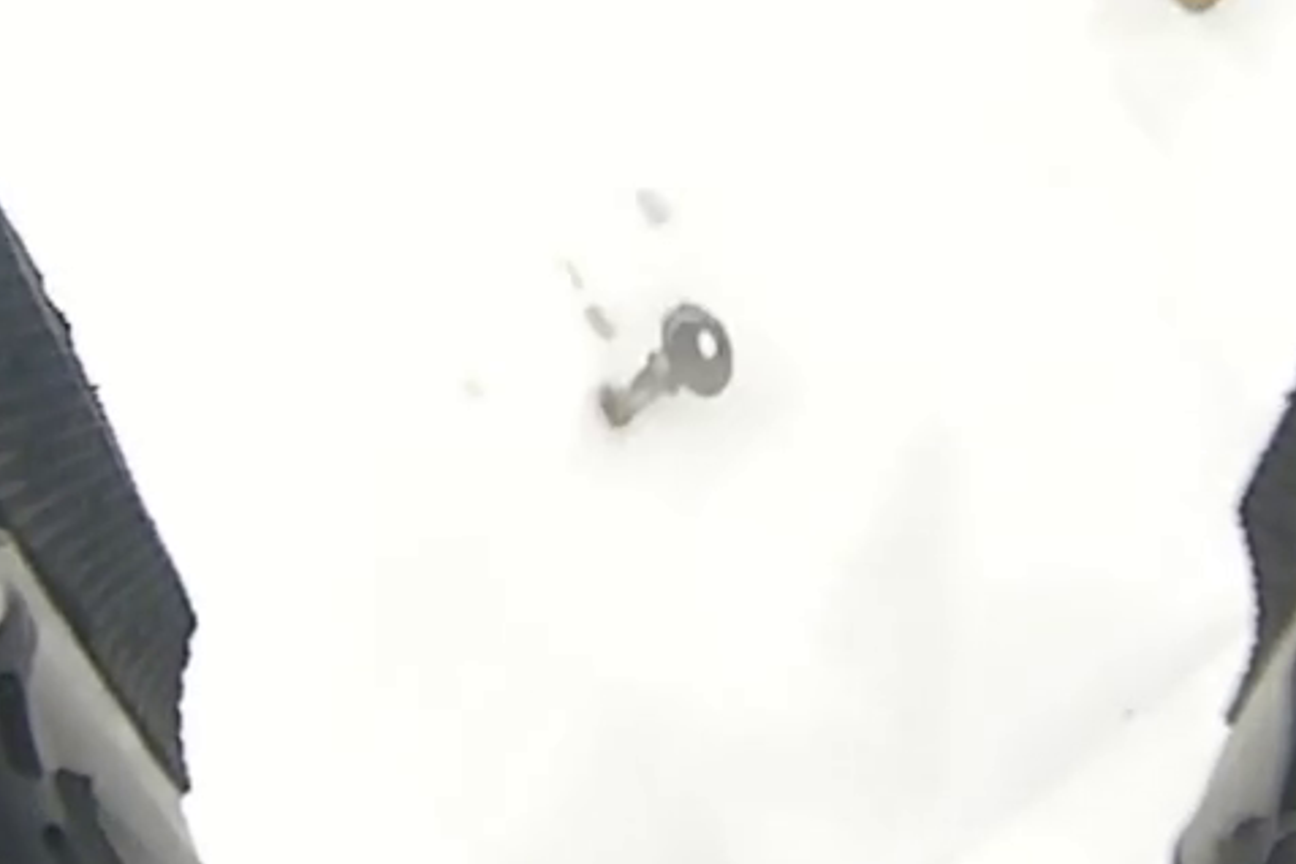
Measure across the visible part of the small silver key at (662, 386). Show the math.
Physical size ≈ 3.2 cm
Edge pixels: (626, 428), (721, 321)
Size in the image = √((721 − 626)² + (428 − 321)²) = 143 px
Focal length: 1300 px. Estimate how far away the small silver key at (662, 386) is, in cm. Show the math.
Distance from the camera = focal length × physical size / size in the image = 1300 × 3.2 / 143 = 29.1 cm
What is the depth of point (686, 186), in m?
0.303
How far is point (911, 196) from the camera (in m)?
0.297
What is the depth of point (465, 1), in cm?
32.0
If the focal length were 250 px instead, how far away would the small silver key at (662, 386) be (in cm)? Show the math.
Distance from the camera = focal length × physical size / size in the image = 250 × 3.2 / 143 = 5.6 cm
